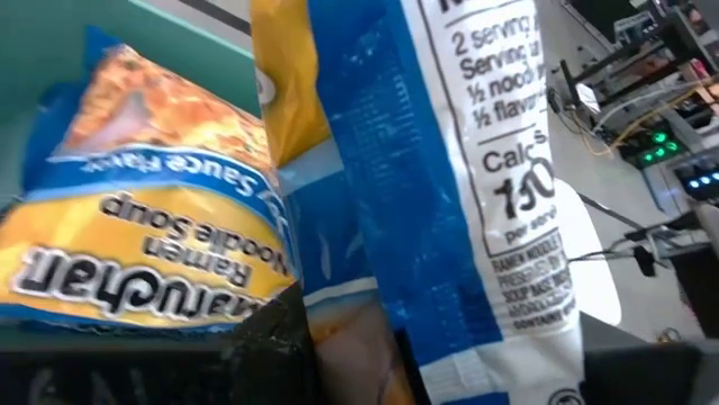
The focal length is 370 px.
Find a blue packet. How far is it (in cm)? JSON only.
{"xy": [430, 80], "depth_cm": 5.0}
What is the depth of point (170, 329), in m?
0.12
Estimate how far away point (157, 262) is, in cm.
12.2
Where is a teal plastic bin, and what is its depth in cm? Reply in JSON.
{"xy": [43, 24], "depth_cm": 14.1}
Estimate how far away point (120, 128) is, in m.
0.13
